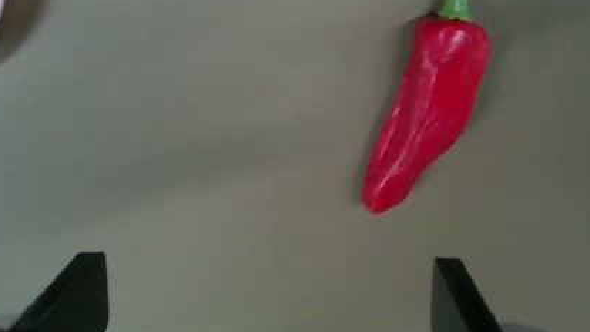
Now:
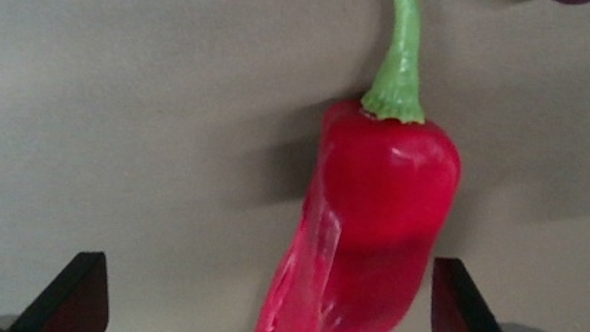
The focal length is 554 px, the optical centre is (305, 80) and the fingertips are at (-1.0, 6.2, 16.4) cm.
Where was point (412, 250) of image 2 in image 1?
[471, 79]
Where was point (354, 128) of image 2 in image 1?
[435, 24]
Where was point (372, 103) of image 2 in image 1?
[445, 11]
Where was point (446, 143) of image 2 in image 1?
[483, 32]
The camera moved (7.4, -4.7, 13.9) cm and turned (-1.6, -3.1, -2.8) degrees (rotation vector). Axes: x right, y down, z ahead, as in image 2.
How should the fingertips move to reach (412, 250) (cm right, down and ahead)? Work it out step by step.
Match in image 1: (471, 79)
Lens distortion: small
Without the rotation = (471, 79) rotated by (1.6, 3.1, 2.8) degrees = (504, 72)
Shift in y = 72 - 250 = -178 px
Pixels from centre = 72 - 80 = -8 px
Depth = (focal length * move down - pixels from centre * move ahead) / shift = (554 * (-4.7) - (-8) * 13.9) / (-178) = (-2603.8 - (-111.2)) / (-178) = -2492.6 / (-178) = 14.0 cm
Right of the camera = (x - centre x) * depth / focal length = (412 - 305) * 14.0 / 554 = 2.7 cm
Down from the camera = (y - centre y) * depth / focal length = (250 - 80) * 14.0 / 554 = 4.3 cm
Offset = (right, down, depth) - fingertips = (2.7, 4.3, 14.0) - (-1.0, 6.2, 16.4) = (3.7, -1.9, -2.4) cm
If I closed now, would that point be between the fingertips? no
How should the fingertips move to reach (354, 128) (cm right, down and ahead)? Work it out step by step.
Match in image 1: (435, 24)
Lens distortion: small
Without the rotation = (435, 24) rotated by (1.6, 3.1, 2.8) degrees = (471, 15)
Shift in x = 471 - 354 = 117 px
Pixels from centre = 471 - 305 = 166 px
Depth = (focal length * move right - pixels from centre * move ahead) / shift = (554 * 7.4 - 166 * 13.9) / 117 = (4099.6 - 2307.4) / 117 = 1792.2 / 117 = 15.3 cm
Right of the camera = (x - centre x) * depth / focal length = (354 - 305) * 15.3 / 554 = 1.4 cm
Down from the camera = (y - centre y) * depth / focal length = (128 - 80) * 15.3 / 554 = 1.3 cm
Offset = (right, down, depth) - fingertips = (1.4, 1.3, 15.3) - (-1.0, 6.2, 16.4) = (2.4, -4.9, -1.1) cm
If I closed now, would that point be between the fingertips? no
